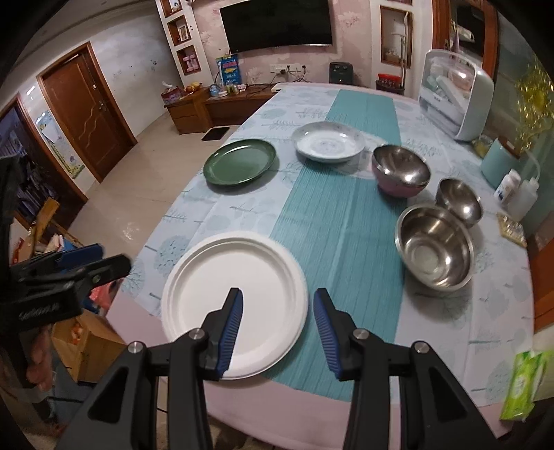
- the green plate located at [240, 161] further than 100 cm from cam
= no
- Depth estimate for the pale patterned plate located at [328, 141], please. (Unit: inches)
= 18.7
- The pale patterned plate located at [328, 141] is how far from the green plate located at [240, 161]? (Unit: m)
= 0.222
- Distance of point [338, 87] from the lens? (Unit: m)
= 0.725
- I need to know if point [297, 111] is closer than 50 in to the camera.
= yes
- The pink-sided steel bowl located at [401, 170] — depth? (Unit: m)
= 0.353
